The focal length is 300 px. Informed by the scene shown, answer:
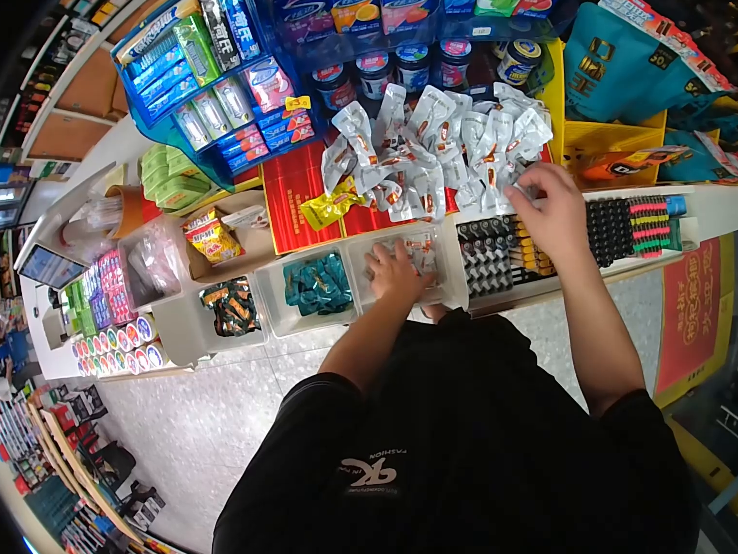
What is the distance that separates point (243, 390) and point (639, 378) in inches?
68.84

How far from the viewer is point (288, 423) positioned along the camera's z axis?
0.263m

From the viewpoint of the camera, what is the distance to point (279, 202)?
1.363 ft

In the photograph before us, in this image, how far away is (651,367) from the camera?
3.784ft

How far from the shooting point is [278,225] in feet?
1.388

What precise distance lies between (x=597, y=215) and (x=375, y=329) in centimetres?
38.6

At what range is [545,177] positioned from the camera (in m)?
0.294

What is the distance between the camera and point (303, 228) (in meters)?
0.418

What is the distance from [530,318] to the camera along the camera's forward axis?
1.277 metres

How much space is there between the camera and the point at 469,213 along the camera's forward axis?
38.9cm

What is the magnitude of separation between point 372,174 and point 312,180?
0.300 feet

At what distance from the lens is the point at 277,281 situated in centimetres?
69.5

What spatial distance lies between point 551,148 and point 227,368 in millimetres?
1691

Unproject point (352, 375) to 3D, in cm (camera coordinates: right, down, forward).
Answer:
(-2.2, 11.8, 34.5)

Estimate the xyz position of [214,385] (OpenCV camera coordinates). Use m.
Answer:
(-0.928, 0.611, 1.493)

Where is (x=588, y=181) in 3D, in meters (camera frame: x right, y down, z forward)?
(0.395, -0.186, 0.414)

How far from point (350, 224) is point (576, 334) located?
34.2 centimetres
